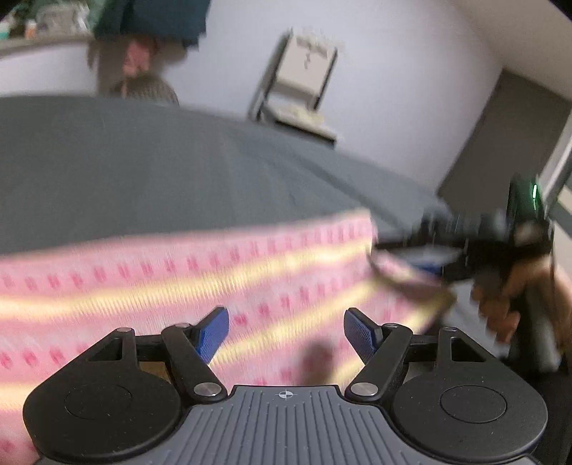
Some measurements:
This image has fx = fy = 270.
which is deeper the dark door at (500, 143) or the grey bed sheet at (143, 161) The dark door
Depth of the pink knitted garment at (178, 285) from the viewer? About 0.18m
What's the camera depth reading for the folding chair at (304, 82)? About 1.46m
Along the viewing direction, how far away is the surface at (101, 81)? About 1.04m
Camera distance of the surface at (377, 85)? About 1.63m
